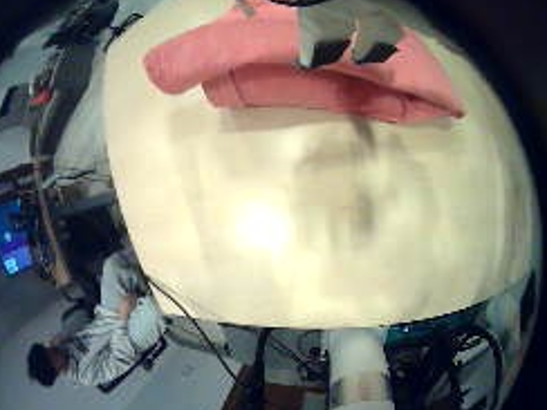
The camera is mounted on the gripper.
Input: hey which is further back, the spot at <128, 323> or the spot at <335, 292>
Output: the spot at <128, 323>
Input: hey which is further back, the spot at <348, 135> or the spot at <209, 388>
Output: the spot at <209, 388>
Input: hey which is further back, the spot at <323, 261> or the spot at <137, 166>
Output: the spot at <137, 166>
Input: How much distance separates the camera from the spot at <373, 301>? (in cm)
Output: 20.2 centimetres
